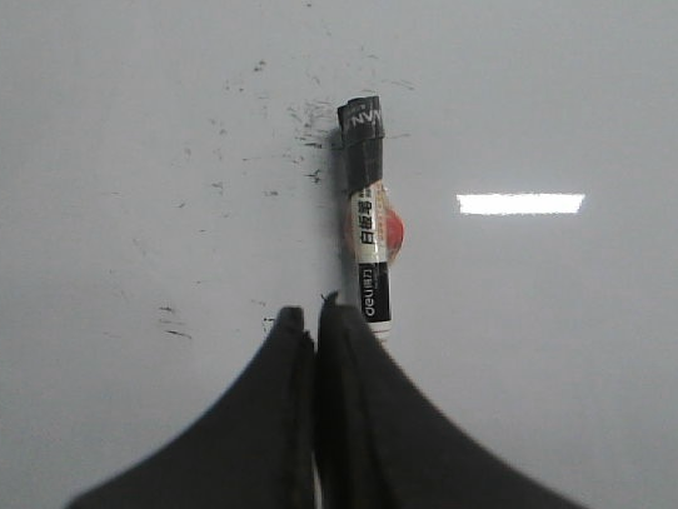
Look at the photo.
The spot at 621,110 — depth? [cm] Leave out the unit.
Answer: 31.9
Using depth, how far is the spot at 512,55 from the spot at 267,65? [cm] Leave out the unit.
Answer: 12.9
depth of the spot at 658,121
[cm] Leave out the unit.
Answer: 32.0
